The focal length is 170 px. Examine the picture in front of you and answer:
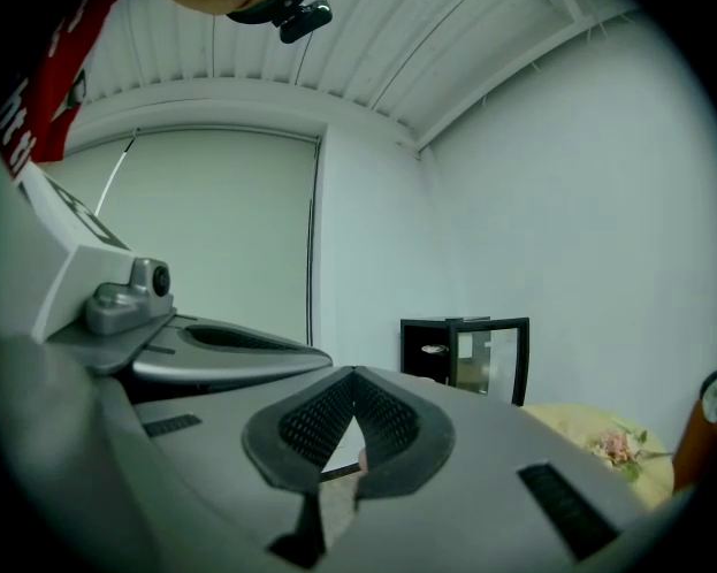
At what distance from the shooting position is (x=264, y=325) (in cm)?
97.7

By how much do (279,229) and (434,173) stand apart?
1.489m

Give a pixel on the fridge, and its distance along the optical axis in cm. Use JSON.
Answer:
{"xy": [465, 354], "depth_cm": 64.5}

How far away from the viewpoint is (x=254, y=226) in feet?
3.330

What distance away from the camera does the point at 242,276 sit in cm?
95.1

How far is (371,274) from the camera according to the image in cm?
109.7

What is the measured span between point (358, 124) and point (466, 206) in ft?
3.987

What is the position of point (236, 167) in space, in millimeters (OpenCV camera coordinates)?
(-897, -876, 970)

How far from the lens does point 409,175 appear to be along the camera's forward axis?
1437 millimetres

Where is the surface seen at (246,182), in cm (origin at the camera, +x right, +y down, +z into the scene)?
(-79.7, -74.3, 100.4)

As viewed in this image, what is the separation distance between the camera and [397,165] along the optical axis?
1.394m

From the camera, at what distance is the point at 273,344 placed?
11.1 centimetres

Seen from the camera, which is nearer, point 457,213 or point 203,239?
point 203,239

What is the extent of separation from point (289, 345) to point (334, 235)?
978mm

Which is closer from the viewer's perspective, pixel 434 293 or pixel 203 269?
pixel 203 269

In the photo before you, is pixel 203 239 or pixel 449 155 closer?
pixel 203 239

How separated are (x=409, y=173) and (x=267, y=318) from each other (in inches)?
66.98

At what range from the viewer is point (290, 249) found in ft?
3.631
